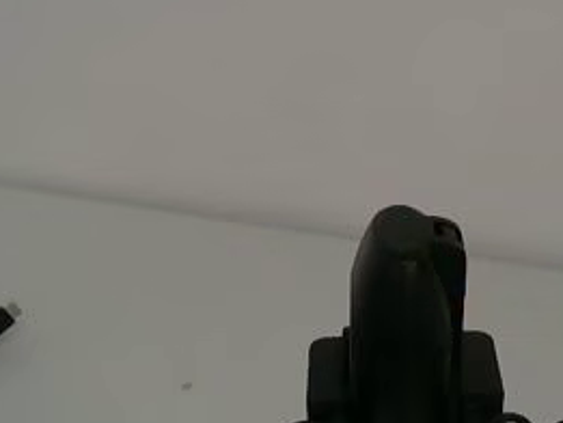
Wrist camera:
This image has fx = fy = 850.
The estimated depth of the surface at column 242, row 137 from the camera is 61.4 cm.
From the surface at column 538, row 197 to the surface at column 242, row 137 it is 21.2 cm.
The surface at column 281, row 137 sits 60.4 cm from the camera.
The distance from the camera to the surface at column 78, row 232 comes out to 61.5 cm.
